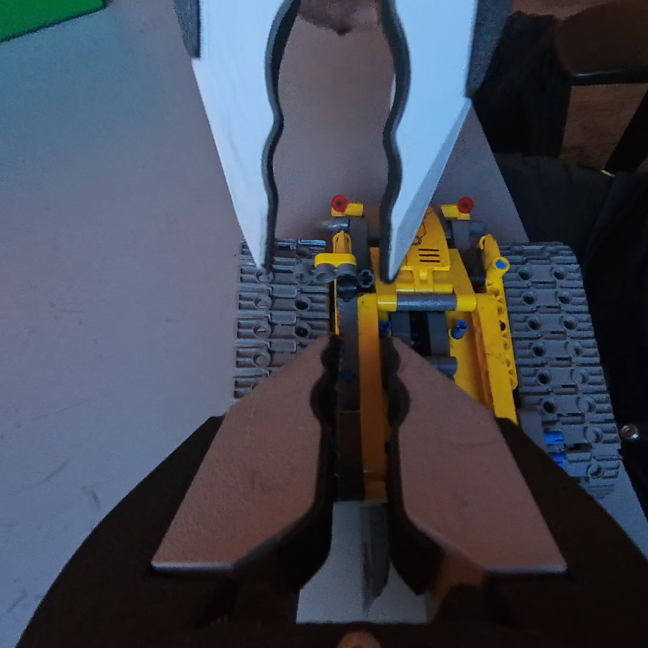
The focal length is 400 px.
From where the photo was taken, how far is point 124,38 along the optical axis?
0.31 meters

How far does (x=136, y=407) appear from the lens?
201 millimetres

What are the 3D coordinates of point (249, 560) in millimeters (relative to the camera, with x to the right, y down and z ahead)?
(-12, 38, 62)

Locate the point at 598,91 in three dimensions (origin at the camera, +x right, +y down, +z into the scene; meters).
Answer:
(0.852, -0.699, 1.262)

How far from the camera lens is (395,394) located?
0.10m

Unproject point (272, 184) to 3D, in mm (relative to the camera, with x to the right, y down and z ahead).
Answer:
(-16, -46, 148)

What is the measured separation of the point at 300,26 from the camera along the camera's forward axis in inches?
12.66

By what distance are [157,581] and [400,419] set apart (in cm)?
6.0

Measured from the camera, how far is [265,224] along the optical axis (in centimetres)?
14.9

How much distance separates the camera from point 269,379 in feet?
0.35

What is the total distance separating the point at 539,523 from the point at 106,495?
18.6 centimetres

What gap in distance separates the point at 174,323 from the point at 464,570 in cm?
19.4

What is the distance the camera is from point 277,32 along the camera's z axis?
13.0 centimetres

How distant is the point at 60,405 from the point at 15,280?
7.6 cm

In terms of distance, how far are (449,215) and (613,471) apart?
13.5 cm

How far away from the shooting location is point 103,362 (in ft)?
0.69

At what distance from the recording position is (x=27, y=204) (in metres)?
0.25
